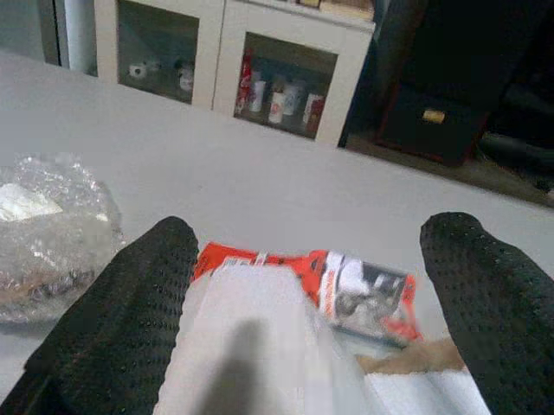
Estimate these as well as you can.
the spot at x=338, y=295 depth estimate	24 centimeters
the spot at x=462, y=236 or the spot at x=444, y=127 farther away	the spot at x=444, y=127
distance the spot at x=148, y=398 to the spot at x=444, y=127	96 centimeters
